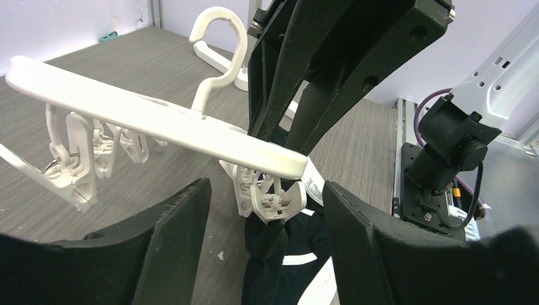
Determine how far the end effector tips are from the curved hook near <216, 13>. Answer in a sentence.
The curved hook near <216, 13> sits 15.6 centimetres from the gripper's fingertips.

Determine how far the end effector tips are from the white clip near <66, 177>. Answer in a sentence.
The white clip near <66, 177> sits 9.4 centimetres from the gripper's fingertips.

